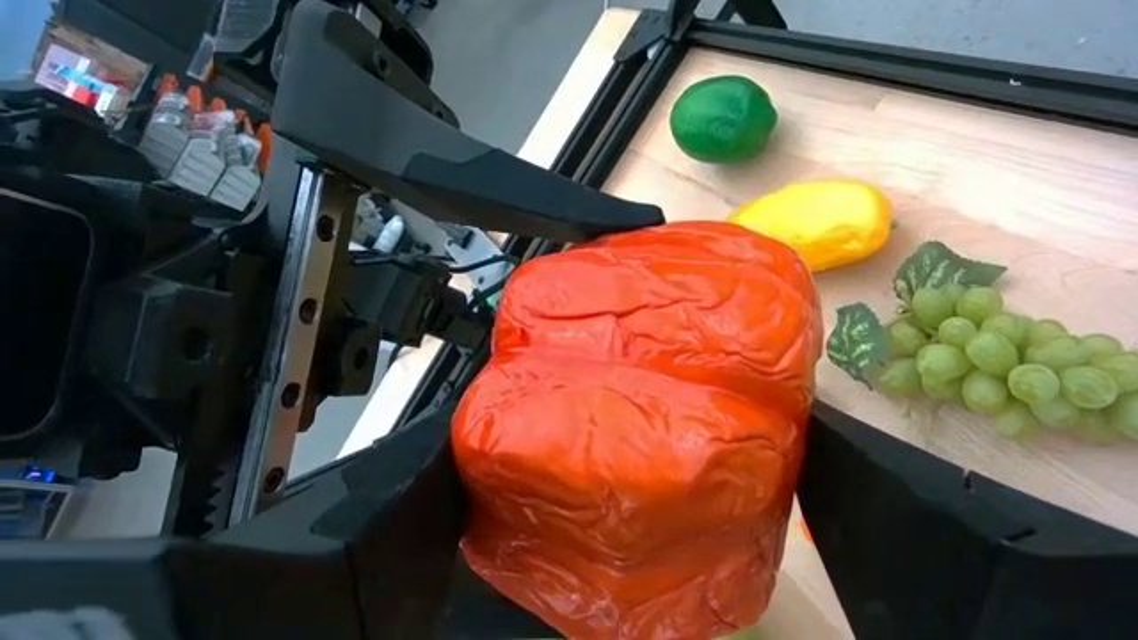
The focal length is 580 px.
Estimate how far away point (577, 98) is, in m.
0.66
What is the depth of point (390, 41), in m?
0.14
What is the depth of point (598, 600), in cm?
8.2
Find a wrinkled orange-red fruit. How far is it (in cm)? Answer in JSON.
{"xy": [630, 420], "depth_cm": 7.8}
